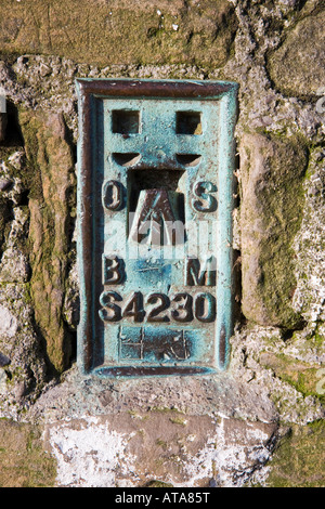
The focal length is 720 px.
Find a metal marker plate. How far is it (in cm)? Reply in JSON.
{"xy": [155, 226], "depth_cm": 42.4}
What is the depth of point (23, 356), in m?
0.422
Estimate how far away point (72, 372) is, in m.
0.432
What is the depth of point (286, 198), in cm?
41.9
